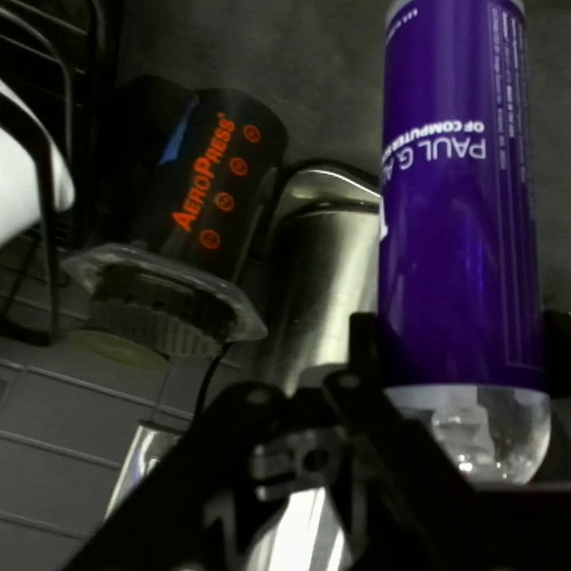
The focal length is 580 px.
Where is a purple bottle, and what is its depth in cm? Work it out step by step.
Position in the image: (461, 312)
Edge pixels: (380, 246), (536, 236)
Apparent span = √((536 - 380)² + (246 - 236)²) = 156 px
True span ≈ 3.8 cm
Depth = focal length · true span / apparent span = 580 · 3.8 / 156 = 14.1 cm
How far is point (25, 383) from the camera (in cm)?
43.1
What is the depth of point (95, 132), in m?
0.296
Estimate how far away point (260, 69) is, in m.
0.310
